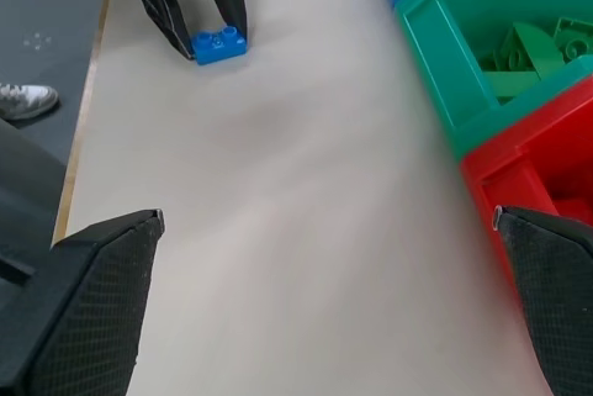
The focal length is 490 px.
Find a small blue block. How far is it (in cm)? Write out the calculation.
Location: (212, 48)
Endpoints: (195, 50), (244, 38)
Apparent size = sqrt((244 - 195)^2 + (50 - 38)^2) = 50 px
Actual size ≈ 3.1 cm
Distance from the camera = focal length * actual size / apparent size = 490 * 3.1 / 50 = 30.4 cm
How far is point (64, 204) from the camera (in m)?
0.23
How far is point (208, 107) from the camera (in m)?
0.28
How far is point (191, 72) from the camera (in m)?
0.30
